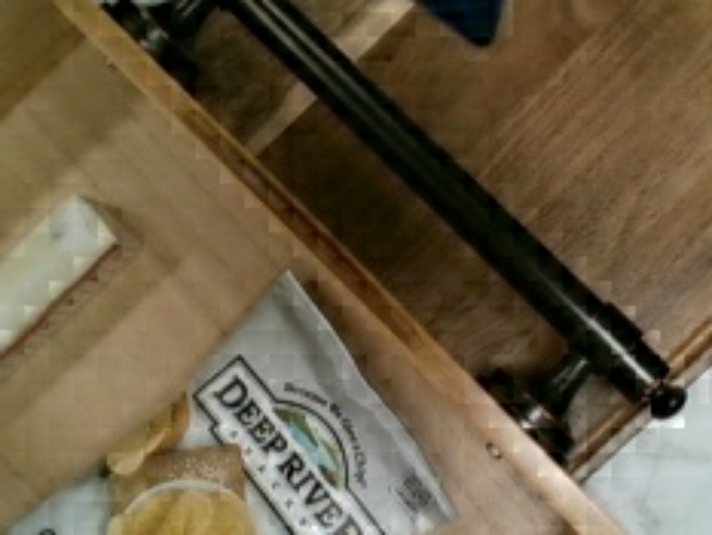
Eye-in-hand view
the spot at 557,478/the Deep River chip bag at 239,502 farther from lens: Deep River chip bag at 239,502
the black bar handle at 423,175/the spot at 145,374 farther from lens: spot at 145,374
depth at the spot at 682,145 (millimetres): 433
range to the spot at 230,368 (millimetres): 417
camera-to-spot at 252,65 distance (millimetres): 470
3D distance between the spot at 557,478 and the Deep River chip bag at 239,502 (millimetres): 139
